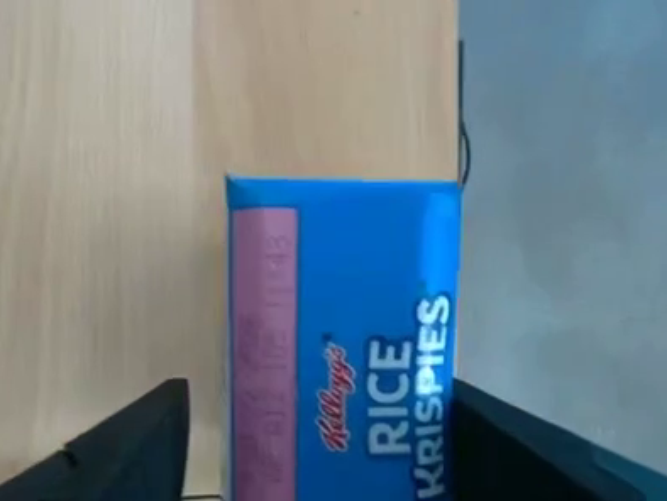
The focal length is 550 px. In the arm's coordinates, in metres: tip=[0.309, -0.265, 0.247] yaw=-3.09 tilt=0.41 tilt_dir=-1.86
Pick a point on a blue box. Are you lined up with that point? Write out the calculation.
Blue box: pixel (342, 381)
Spot straight below the gripper: (316, 399)
Offset right in the image ≈ -0.003 m
Offset up in the image ≈ 0.006 m
Image right, in the arm's axes = (cos(yaw), sin(yaw)) = (cos(-3.09), sin(-3.09)) = (-0.999, -0.052)
Image up, in the arm's axes = (-sin(yaw), cos(yaw)) = (0.052, -0.999)
Move = offset right × image right + offset up × image up = -0.003 × (-0.999, -0.052) + 0.006 × (0.052, -0.999) = (0.003, -0.006) m
New position = tip + move = (0.309, -0.265) + (0.003, -0.006) = (0.312, -0.271) m
Length of the move = √(0.003² + (-0.006)²) = 0.007 m
Lined up (within 0.02 m)? 0.007 < 0.02, so yes
